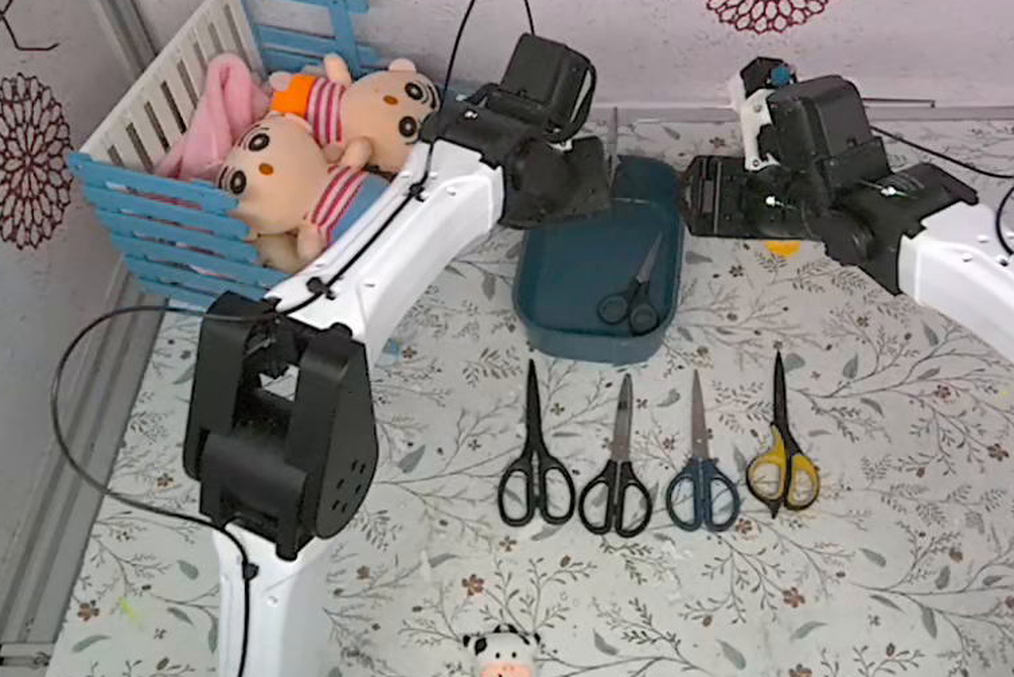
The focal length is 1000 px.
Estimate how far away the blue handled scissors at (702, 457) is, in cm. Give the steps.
True span ≈ 13.7 cm
Opposite edges: (702, 388), (702, 526)
Span in pixels = 526 − 388 = 138 px
Depth = focal length × true span ÷ span in pixels = 1000 × 13.7 ÷ 138 = 99.3 cm
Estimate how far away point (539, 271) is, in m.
1.07
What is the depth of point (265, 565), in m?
0.57
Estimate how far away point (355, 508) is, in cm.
59.2
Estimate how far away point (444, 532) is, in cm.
90.8
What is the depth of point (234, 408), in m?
0.54
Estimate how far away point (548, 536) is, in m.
0.91
